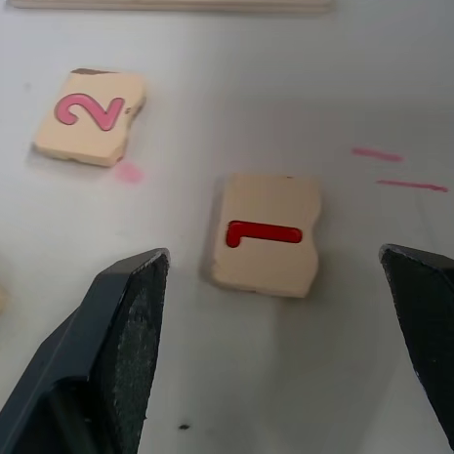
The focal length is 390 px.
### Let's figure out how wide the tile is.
27 millimetres

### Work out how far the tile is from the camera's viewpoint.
108 millimetres

